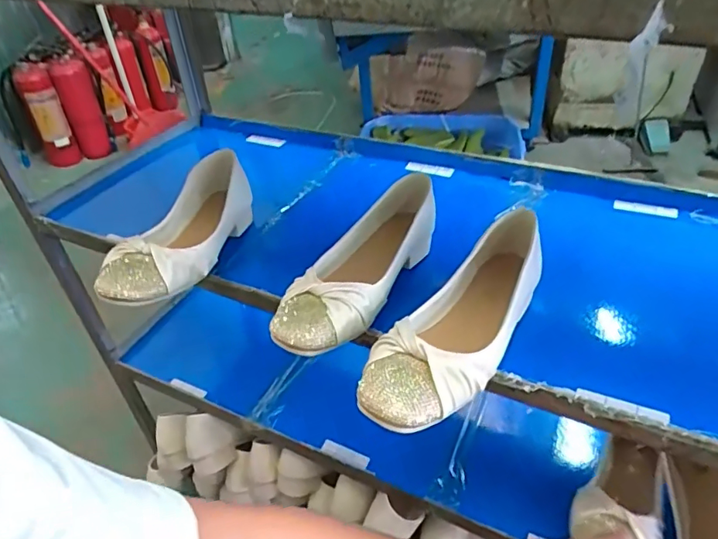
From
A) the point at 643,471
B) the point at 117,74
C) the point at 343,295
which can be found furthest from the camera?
the point at 117,74

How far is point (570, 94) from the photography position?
192.1 cm

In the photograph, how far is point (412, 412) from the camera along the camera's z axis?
1.154 ft

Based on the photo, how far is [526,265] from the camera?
1.455ft

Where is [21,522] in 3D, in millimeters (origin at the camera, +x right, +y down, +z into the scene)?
(-147, 110, 219)

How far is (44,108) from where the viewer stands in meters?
1.96

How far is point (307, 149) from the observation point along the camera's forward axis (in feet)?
2.71

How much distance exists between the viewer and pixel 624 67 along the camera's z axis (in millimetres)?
1823

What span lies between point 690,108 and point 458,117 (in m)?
0.91

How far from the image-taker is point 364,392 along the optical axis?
1.198ft

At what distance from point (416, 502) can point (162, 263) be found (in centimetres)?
44.1

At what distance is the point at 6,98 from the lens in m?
1.96

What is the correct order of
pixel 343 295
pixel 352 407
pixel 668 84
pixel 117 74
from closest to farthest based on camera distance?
pixel 343 295, pixel 352 407, pixel 668 84, pixel 117 74

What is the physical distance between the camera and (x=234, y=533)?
32.6cm

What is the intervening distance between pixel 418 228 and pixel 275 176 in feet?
1.43

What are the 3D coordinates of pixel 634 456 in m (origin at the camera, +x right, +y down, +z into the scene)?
(0.336, 0.227, 0.611)

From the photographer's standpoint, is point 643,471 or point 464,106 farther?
point 464,106

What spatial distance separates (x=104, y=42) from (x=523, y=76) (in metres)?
1.73

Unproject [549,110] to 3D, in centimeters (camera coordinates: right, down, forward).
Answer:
(74.5, -62.1, 196.4)

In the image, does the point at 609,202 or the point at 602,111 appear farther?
the point at 602,111

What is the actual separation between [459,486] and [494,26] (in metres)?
0.57

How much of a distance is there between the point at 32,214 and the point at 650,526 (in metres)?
0.80

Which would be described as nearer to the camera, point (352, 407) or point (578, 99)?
point (352, 407)
